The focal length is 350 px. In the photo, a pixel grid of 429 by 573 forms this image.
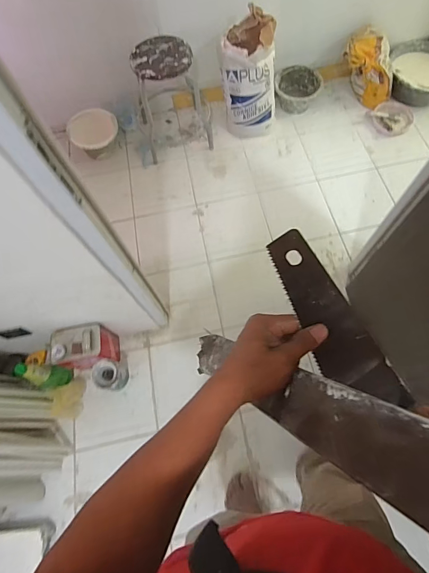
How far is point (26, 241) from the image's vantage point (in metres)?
1.302

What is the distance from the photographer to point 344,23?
172.6cm

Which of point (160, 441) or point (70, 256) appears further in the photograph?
point (70, 256)

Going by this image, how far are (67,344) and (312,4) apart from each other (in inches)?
77.25

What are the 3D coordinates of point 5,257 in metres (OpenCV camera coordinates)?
(-0.757, -0.116, 1.287)

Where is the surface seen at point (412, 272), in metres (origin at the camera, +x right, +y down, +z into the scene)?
(0.562, -0.049, 1.006)

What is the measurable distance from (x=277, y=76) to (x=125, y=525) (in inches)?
81.36

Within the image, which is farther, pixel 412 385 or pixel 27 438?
pixel 27 438

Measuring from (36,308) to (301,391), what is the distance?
4.110 ft

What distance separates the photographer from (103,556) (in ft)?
1.075

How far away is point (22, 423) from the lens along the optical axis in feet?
4.527

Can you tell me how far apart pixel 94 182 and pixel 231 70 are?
89.8cm

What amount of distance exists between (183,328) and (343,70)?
5.771ft

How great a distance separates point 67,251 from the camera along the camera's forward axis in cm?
138.0

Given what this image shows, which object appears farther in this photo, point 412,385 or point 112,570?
point 412,385

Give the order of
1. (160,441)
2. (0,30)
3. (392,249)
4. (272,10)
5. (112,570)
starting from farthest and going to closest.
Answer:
(272,10) → (0,30) → (392,249) → (160,441) → (112,570)

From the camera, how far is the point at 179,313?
61.07 inches

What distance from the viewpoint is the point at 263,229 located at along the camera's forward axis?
5.354 feet

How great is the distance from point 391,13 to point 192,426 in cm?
228.4

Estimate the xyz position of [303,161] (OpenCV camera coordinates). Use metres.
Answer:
(0.463, -0.664, 1.771)

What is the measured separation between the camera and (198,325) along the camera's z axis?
1.529 m

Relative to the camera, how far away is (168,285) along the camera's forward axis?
160.1 centimetres

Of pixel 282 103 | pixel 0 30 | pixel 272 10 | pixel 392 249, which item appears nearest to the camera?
pixel 392 249
